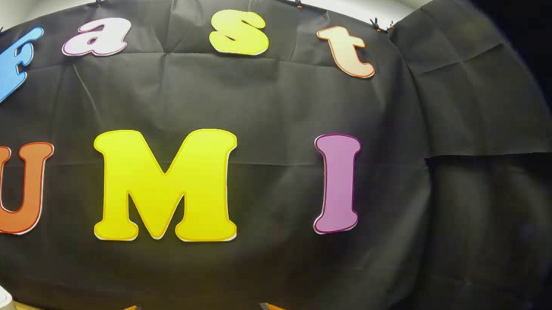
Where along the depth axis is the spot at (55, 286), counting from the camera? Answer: 35.0 centimetres
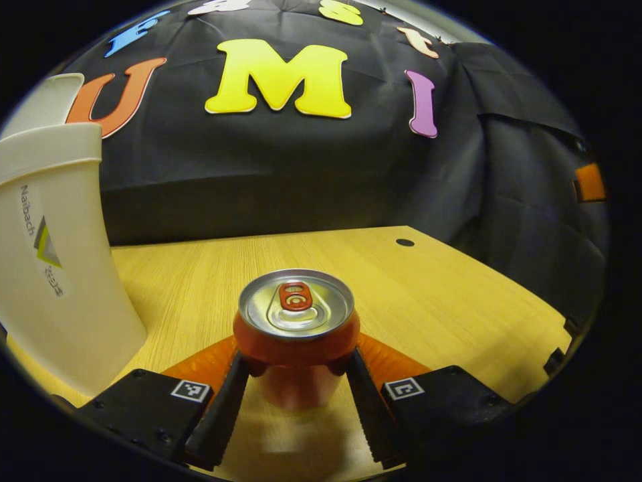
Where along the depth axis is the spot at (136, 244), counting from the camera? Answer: 42.1 centimetres
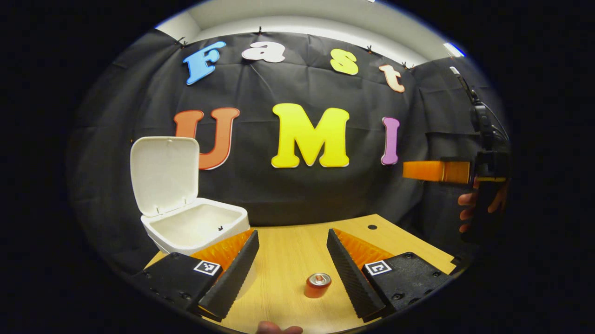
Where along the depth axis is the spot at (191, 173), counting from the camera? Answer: 32.5 centimetres
